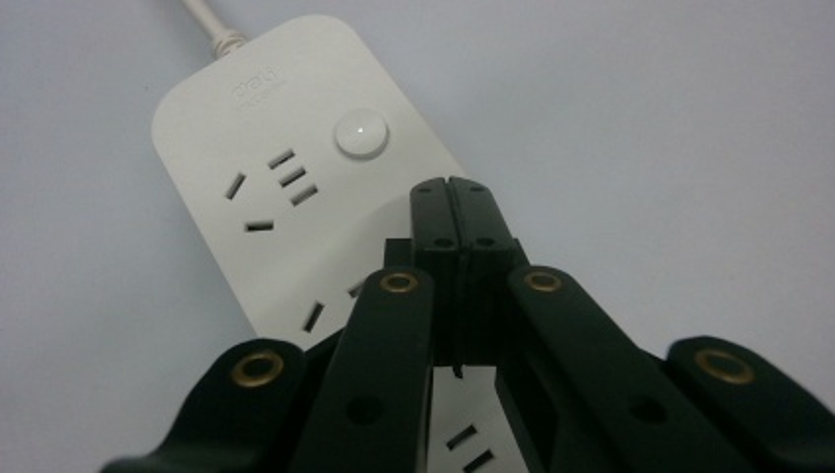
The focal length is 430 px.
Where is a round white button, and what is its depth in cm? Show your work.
Position in the image: (361, 127)
Edge pixels: (335, 134), (386, 134)
Apparent span = 386 - 335 = 51 px
Actual span ≈ 1.4 cm
Distance from the camera = focal length × actual span / apparent span = 430 × 1.4 / 51 = 11.8 cm
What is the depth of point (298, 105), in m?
0.124
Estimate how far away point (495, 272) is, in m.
0.080
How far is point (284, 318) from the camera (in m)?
0.108
